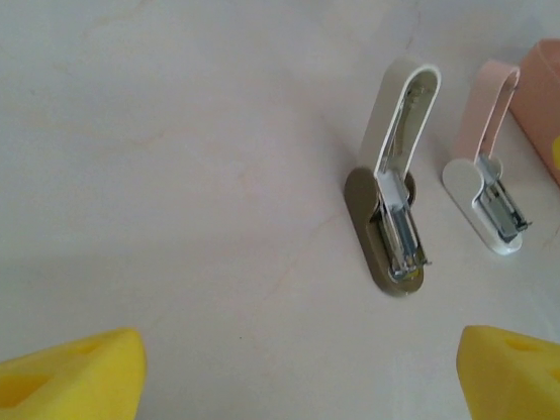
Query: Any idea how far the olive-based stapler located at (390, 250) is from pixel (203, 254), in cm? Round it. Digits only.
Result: 9
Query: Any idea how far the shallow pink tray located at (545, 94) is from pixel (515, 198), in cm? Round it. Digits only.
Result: 9
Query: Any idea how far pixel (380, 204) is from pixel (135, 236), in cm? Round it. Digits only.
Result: 11
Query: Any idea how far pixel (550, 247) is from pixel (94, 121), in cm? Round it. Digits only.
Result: 28
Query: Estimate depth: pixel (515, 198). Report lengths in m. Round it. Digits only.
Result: 0.27
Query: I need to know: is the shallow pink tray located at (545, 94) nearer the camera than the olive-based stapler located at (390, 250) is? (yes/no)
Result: No.
